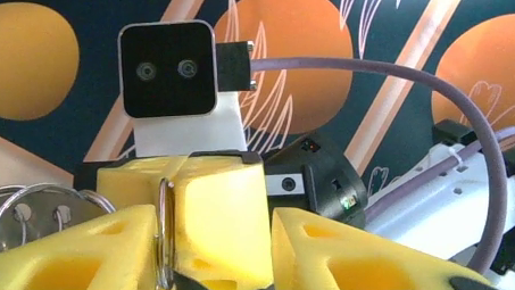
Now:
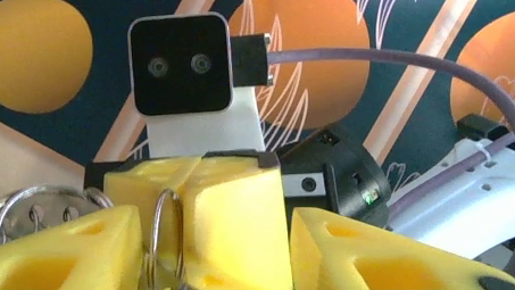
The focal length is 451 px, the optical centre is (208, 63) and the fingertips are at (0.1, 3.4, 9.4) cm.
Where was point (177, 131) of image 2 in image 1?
[164, 133]
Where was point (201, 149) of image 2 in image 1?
[187, 150]
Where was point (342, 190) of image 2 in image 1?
[322, 195]
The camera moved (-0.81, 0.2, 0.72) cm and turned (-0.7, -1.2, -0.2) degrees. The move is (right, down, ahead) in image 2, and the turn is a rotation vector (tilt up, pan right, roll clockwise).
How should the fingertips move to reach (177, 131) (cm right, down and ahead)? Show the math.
Match in image 1: (164, 133)
Lens distortion: small
With the camera's turn undone = (164, 133) rotated by (0.7, 1.2, 0.2) degrees = (173, 127)
Parallax in x = 173 − 177 = -4 px, too small to triangulate
Depth by eye ≈ 19.5 cm
Right of the camera = (x − centre x) × depth / focal length = (177 − 208) × 19.5 / 451 = -1.3 cm
Down from the camera = (y − centre y) × depth / focal length = (131 − 63) × 19.5 / 451 = 2.9 cm
Offset = (right, down, depth) − fingertips = (-1.3, 2.9, 19.5) − (0.1, 3.4, 9.4) = (-1.4, -0.5, 10.1) cm
Between the fingers? no
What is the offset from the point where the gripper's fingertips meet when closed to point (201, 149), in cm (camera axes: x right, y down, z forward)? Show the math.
Match in image 1: (187, 150)
Lens distortion: small
With the camera's turn undone = (187, 150) rotated by (0.7, 1.2, 0.2) degrees = (196, 144)
Parallax in x = 196 − 201 = -5 px, too small to triangulate
Depth by eye ≈ 19.7 cm
Right of the camera = (x − centre x) × depth / focal length = (201 − 208) × 19.7 / 451 = -0.3 cm
Down from the camera = (y − centre y) × depth / focal length = (149 − 63) × 19.7 / 451 = 3.8 cm
Offset = (right, down, depth) − fingertips = (-0.3, 3.8, 19.7) − (0.1, 3.4, 9.4) = (-0.4, 0.4, 10.3) cm
Between the fingers? no
